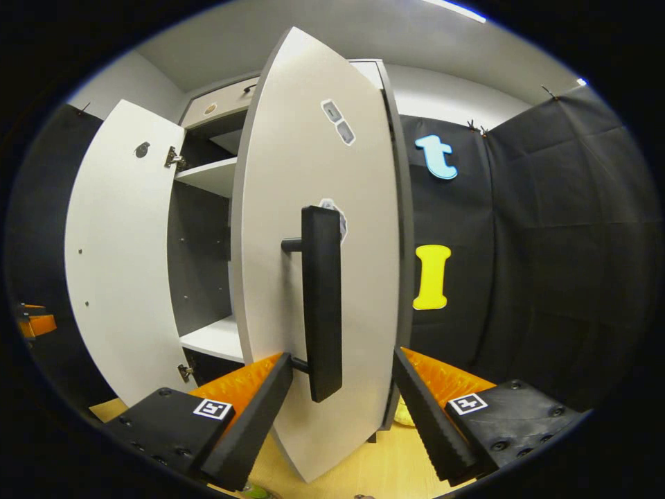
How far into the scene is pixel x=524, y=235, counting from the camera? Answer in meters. 0.709 m
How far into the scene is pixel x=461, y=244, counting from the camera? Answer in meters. 0.941 m
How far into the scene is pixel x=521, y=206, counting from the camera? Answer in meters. 0.725 m
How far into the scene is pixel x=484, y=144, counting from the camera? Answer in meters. 0.952 m
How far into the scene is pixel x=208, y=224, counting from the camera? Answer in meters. 0.548 m
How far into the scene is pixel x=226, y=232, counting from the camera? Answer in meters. 0.636 m
